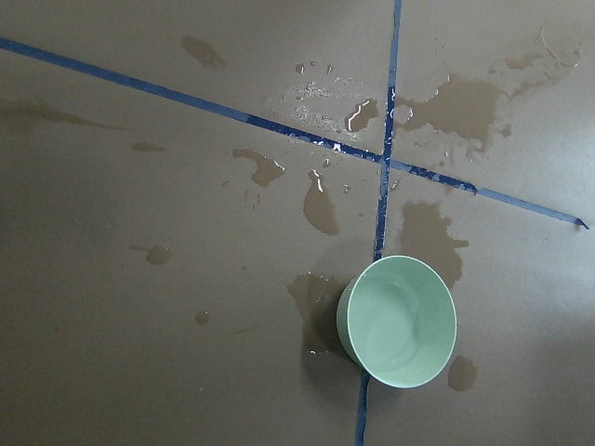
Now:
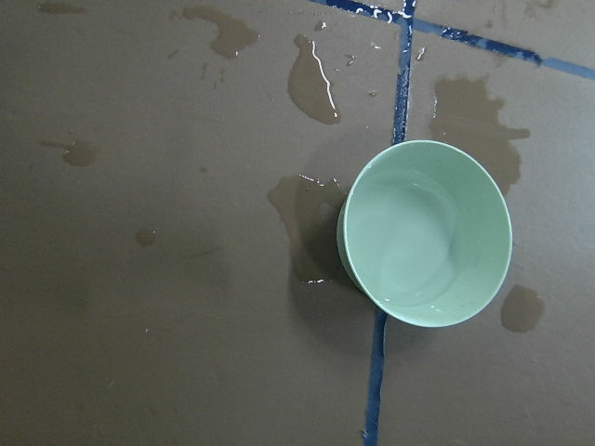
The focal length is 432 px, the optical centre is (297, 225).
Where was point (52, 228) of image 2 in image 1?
[136, 311]
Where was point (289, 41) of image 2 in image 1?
[305, 174]
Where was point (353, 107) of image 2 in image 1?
[348, 223]
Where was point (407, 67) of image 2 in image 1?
[385, 194]
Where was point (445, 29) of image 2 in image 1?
[411, 167]
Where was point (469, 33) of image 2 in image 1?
[427, 170]
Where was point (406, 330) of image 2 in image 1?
[383, 389]
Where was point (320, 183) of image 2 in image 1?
[324, 279]
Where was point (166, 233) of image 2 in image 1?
[216, 315]
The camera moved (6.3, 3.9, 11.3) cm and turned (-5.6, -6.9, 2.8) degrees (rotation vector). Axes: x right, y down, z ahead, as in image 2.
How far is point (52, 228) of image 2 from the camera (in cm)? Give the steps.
Match in image 1: (136, 311)
Lens distortion: small
With the camera's turn undone = (136, 311) rotated by (5.6, 6.9, -2.8) degrees = (198, 272)
Parallax in x = 198 - 52 = 146 px
Pixels from centre = 198 - 297 = -99 px
Depth = (focal length × move right - pixels from centre × move ahead) / parallax = (432 × 6.3 - (-99) × 11.3) / 146 = (2721.6 - (-1118.7)) / 146 = 3840.3 / 146 = 26.3 cm
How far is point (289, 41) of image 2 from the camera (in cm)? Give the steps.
Match in image 1: (305, 174)
Lens distortion: small
With the camera's turn undone = (305, 174) rotated by (5.6, 6.9, -2.8) degrees = (354, 128)
Parallax in y = 128 - 41 = 87 px
Pixels from centre = 128 - 225 = -97 px
Depth = (focal length × move down - pixels from centre × move ahead) / parallax = (432 × 3.9 - (-97) × 11.3) / 87 = (1684.8 - (-1096.1)) / 87 = 2780.9 / 87 = 32.0 cm
